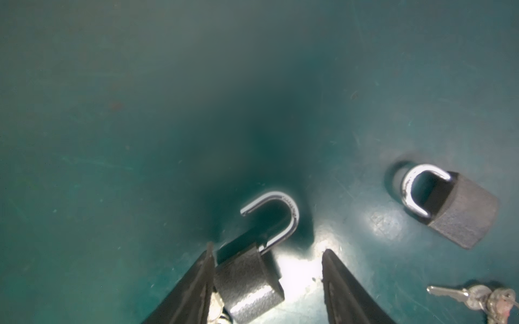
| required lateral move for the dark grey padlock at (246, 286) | Left |
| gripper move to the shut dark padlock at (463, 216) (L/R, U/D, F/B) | 4 inches to the right / 1 inch up / 0 inches forward |
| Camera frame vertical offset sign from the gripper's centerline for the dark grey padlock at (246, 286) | Down |
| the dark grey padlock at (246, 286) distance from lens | 4 inches |
